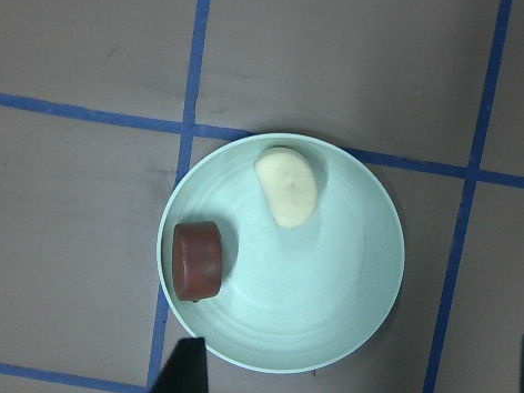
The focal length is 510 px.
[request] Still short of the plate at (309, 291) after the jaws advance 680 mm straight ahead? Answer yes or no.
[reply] no
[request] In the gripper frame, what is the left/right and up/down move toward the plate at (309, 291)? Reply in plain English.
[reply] You'd move 22 mm left and 81 mm down.
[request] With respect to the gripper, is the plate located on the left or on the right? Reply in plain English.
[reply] Left, as far as I can tell.
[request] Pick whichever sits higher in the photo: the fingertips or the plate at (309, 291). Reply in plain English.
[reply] The plate at (309, 291) is higher in the photo.
